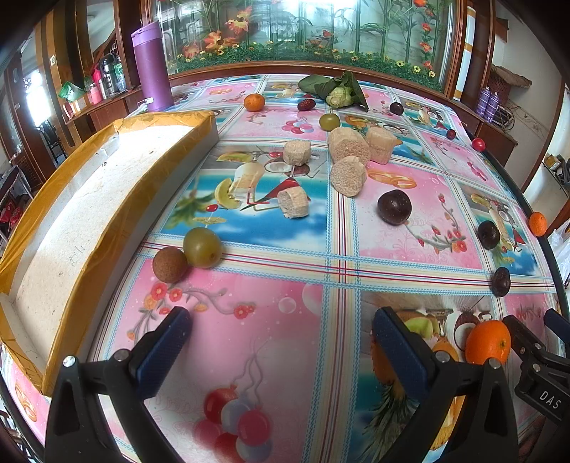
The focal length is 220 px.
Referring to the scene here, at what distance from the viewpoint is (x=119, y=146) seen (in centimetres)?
23.5

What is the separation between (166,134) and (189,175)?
0.101m

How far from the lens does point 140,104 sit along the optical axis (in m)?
0.959

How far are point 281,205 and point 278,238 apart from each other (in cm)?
2.6

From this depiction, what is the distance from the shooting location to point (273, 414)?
8.1cm

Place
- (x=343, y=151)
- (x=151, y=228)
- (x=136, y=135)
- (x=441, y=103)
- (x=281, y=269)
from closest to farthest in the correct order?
(x=281, y=269)
(x=151, y=228)
(x=343, y=151)
(x=136, y=135)
(x=441, y=103)

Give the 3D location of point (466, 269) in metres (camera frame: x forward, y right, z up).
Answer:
(0.126, 0.146, -0.019)

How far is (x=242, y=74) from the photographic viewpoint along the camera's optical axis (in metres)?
0.920

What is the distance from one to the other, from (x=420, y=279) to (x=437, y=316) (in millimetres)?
28

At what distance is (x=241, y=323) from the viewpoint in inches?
4.33

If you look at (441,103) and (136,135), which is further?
(441,103)

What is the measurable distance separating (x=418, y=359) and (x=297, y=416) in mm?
61

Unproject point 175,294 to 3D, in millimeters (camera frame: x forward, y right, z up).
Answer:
(119, -64, -29)

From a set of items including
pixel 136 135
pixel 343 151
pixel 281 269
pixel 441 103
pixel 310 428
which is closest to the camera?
pixel 310 428

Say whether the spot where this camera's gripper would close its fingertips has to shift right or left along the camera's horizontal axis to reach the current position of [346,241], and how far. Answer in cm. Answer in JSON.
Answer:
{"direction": "right", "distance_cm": 4.3}

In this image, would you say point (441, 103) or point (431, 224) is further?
point (441, 103)

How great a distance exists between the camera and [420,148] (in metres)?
0.237

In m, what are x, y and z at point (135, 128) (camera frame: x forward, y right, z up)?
(0.218, -0.200, 0.161)

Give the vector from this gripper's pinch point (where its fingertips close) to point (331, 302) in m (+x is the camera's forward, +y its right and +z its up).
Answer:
(-0.014, 0.028, 0.003)

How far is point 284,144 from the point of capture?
0.711ft

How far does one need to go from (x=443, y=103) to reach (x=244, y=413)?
4.931 feet

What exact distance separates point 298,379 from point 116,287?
130 mm

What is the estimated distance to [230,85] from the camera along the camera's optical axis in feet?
1.273

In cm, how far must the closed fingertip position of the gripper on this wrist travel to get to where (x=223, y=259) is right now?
4.5

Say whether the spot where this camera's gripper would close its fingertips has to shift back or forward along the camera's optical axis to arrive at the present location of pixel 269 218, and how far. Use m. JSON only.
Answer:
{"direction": "forward", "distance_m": 0.024}

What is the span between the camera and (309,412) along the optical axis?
3.21 inches

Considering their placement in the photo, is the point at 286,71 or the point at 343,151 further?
the point at 286,71
